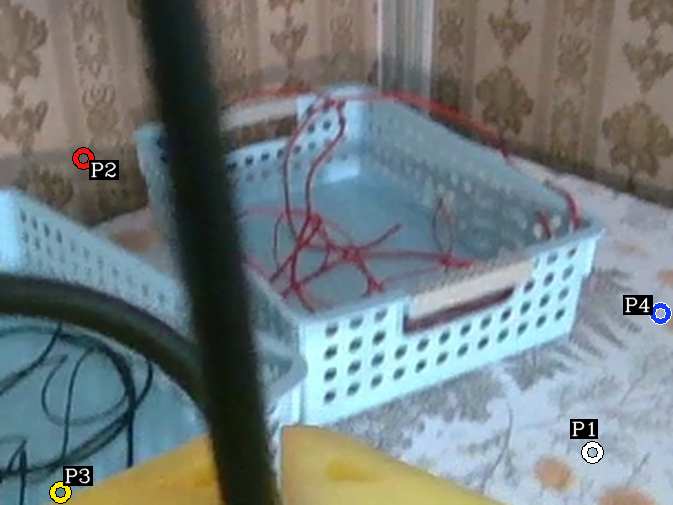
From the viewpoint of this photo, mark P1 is 48.3 cm away.
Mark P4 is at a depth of 59.1 cm.
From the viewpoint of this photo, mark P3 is 44.6 cm away.
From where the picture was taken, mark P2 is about 69.7 cm away.
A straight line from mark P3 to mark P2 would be 32.9 cm long.
